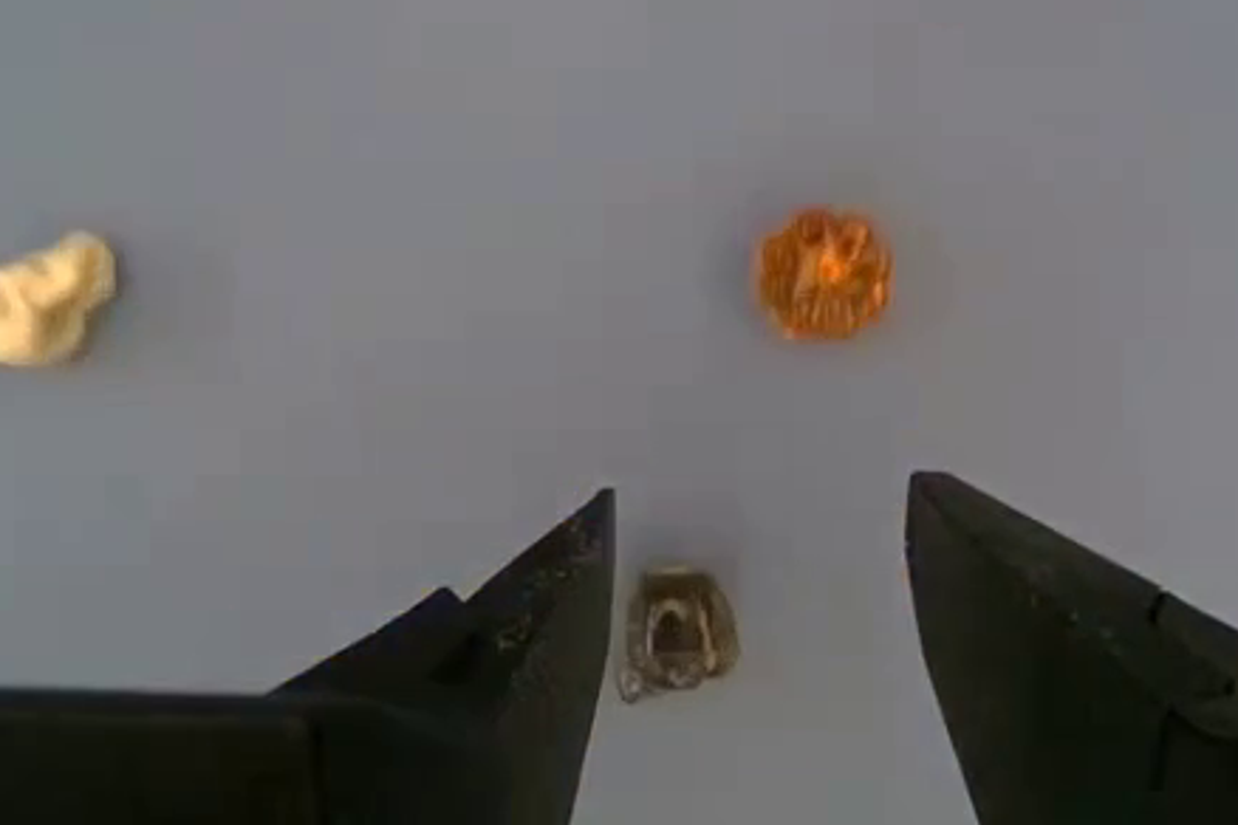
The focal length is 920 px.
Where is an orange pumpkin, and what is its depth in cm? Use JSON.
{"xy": [821, 269], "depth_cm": 15.4}
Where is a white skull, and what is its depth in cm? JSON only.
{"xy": [35, 303], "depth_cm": 14.4}
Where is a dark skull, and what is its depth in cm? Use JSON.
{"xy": [671, 628], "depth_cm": 15.1}
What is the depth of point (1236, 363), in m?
0.167
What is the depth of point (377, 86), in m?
0.157
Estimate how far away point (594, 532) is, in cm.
8.7
